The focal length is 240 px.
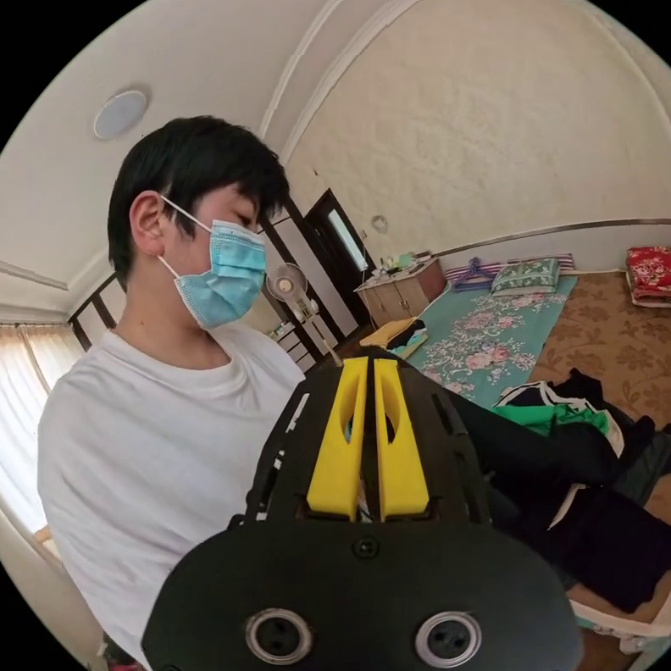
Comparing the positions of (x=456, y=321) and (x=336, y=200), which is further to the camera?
(x=336, y=200)

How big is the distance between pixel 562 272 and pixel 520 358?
99.9cm

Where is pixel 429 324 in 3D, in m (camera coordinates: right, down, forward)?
(0.751, -0.097, 1.828)

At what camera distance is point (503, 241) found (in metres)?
1.603

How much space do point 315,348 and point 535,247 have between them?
126.19 inches

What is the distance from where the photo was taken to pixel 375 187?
7.697 ft

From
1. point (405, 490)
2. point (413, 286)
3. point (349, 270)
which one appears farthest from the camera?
point (349, 270)

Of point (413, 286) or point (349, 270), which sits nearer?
point (413, 286)

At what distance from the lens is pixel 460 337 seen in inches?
56.09

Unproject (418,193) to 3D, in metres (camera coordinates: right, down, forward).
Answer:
(0.750, -1.384, 1.998)

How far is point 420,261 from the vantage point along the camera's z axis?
2.399 m

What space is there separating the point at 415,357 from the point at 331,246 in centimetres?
276.6

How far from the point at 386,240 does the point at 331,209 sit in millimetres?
1041

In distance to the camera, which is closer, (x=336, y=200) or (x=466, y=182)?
(x=466, y=182)

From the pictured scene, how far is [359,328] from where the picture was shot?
164.14 inches

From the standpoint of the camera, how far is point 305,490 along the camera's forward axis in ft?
0.192

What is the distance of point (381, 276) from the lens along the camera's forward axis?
9.353 ft

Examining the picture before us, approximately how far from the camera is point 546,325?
3.310 feet

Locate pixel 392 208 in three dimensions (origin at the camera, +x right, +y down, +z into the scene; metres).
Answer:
(0.583, -1.384, 2.356)

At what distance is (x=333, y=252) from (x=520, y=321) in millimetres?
3092

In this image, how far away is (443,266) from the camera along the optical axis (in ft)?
7.495

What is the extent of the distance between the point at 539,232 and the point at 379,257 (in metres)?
1.939

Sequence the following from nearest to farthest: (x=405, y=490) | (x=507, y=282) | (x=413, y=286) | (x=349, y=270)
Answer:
1. (x=405, y=490)
2. (x=507, y=282)
3. (x=413, y=286)
4. (x=349, y=270)
